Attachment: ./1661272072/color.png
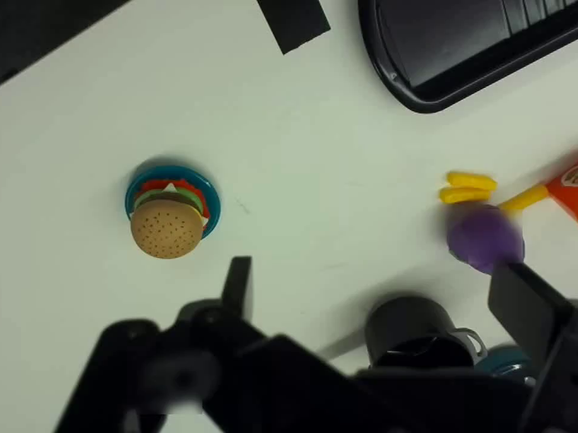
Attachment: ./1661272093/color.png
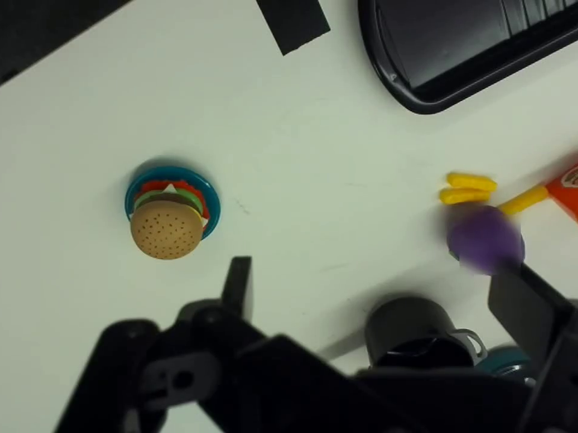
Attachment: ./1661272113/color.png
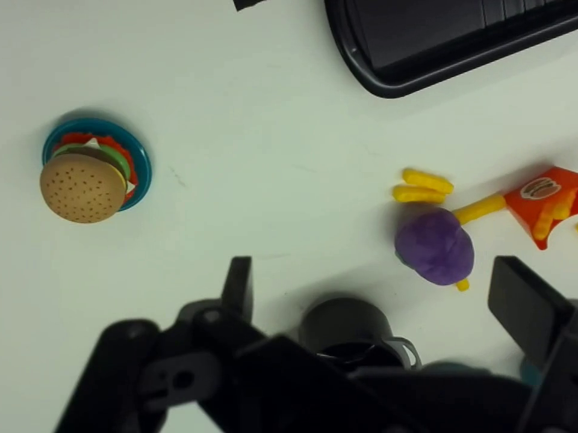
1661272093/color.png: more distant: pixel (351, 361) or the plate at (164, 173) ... pixel (351, 361)
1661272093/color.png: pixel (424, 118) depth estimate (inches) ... 18.0
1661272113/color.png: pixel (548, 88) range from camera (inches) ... 16.8
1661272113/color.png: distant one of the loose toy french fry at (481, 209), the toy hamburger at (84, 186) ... loose toy french fry
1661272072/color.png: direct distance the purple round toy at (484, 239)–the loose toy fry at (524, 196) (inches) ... 3.3
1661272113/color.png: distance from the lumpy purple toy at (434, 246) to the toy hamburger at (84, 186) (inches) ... 12.7
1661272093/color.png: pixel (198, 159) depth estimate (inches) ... 18.1
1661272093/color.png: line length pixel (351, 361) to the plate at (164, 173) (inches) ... 14.2
